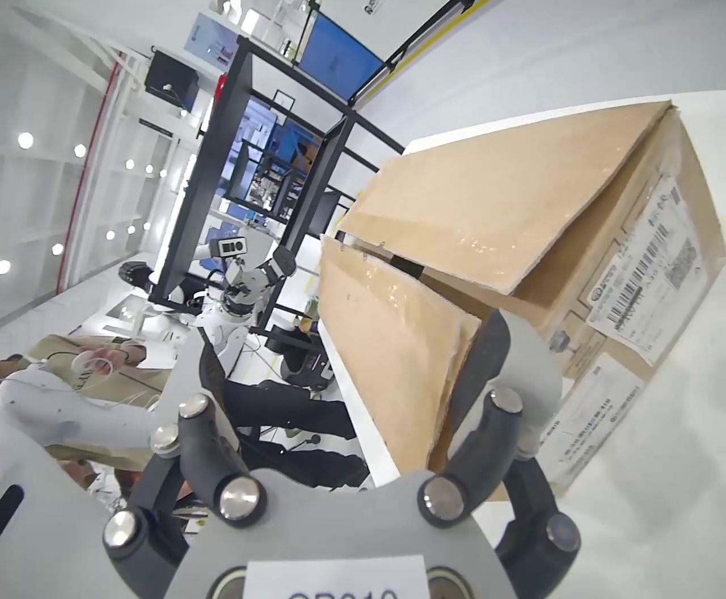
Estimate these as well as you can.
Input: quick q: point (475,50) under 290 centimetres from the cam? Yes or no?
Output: yes
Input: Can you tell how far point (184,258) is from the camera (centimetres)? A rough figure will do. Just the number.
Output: 95
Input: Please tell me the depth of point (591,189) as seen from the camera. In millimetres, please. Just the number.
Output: 120
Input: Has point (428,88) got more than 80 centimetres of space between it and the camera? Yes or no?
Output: yes
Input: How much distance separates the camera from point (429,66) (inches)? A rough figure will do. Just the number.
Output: 78
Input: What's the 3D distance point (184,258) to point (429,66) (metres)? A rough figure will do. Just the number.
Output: 2.29
